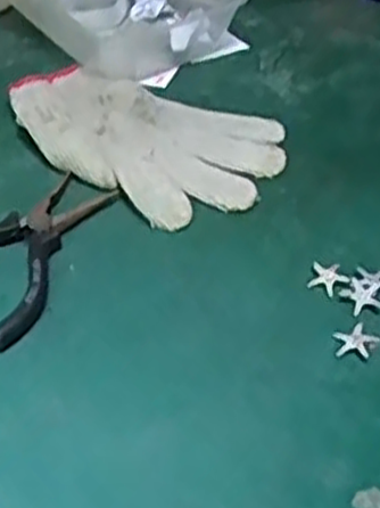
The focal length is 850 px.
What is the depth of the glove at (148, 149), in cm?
60.3
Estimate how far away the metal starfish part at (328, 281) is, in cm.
49.2
